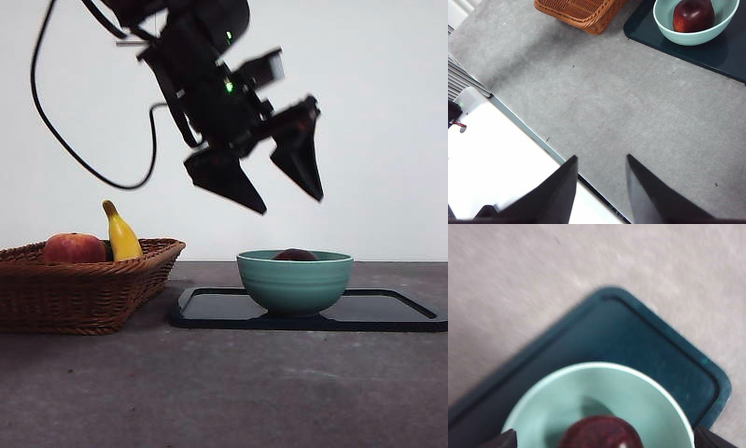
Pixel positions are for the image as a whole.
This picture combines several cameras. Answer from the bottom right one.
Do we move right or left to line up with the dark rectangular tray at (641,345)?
Right.

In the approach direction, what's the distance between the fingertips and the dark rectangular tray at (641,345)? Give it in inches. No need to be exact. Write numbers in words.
Six inches.

